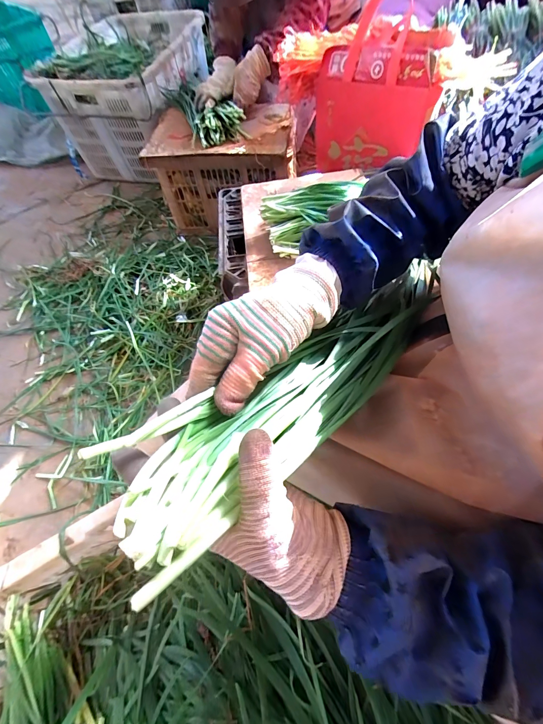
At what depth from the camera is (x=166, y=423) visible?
20.3 cm

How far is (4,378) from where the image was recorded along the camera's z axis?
834 millimetres

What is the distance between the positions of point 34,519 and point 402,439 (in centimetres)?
80.6

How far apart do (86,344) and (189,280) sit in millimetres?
346

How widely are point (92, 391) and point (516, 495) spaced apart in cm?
87.8

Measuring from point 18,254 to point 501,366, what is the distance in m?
1.425

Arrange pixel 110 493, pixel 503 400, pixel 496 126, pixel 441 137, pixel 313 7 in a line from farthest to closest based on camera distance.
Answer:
pixel 313 7, pixel 110 493, pixel 441 137, pixel 496 126, pixel 503 400

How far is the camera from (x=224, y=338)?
8.60 inches

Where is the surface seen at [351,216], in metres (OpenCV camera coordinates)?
(0.069, -0.126, 0.259)

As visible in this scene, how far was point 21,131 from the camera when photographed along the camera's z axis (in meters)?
1.334

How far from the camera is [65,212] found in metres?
1.165

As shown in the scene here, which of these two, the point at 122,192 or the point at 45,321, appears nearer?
the point at 45,321

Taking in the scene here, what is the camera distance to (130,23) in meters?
1.210

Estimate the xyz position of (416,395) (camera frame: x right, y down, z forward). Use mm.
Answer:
(143, 33, 294)

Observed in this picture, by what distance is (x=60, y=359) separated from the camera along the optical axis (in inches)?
33.60

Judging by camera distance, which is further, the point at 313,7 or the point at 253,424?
the point at 313,7

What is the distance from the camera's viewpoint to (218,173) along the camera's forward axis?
2.972ft

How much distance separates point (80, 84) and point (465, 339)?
4.190 feet

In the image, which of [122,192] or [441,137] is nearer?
[441,137]

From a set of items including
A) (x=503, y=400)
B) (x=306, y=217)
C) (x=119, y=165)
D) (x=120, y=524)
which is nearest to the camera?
(x=120, y=524)

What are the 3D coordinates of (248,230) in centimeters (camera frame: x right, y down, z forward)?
(-4.9, -28.3, 64.1)

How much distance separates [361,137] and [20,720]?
115.5 centimetres

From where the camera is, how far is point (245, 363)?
0.718 feet
